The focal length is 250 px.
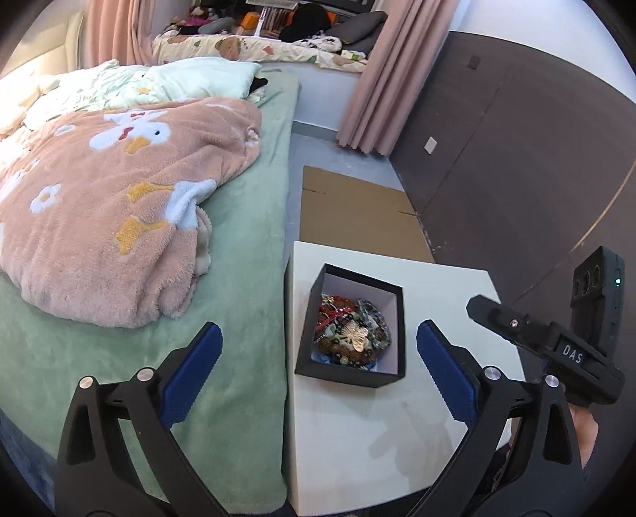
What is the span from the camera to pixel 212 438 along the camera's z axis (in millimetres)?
176

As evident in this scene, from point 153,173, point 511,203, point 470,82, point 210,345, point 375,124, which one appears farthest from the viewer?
point 375,124

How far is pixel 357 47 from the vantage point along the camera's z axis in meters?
1.234

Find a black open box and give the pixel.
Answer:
(392, 334)

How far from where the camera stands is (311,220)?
1.093 meters

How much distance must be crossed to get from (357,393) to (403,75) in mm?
1667

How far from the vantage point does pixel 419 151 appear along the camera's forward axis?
4.519ft

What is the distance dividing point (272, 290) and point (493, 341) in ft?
1.338

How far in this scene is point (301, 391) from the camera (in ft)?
0.772

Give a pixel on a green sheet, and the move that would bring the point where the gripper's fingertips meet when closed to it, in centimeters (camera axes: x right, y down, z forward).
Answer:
(239, 278), offset (-10.2, -0.4, 17.5)

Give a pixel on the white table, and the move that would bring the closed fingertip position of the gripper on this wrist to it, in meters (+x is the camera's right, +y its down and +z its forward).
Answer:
[358, 438], offset (0.045, 0.167, 0.083)

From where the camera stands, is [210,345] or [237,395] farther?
[237,395]

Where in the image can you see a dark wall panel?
(517, 139)

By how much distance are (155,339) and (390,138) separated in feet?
5.874

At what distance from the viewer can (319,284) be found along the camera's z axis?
273mm

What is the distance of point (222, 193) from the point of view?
0.398 metres

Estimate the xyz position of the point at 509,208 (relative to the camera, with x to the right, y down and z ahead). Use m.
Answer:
(0.748, -0.183, 0.727)

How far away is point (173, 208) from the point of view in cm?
25.8

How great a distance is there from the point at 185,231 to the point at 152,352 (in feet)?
0.491

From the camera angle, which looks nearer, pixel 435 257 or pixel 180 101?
pixel 180 101

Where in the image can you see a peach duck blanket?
(99,207)

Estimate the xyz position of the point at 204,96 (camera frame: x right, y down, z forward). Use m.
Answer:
(-0.328, -0.460, 0.540)
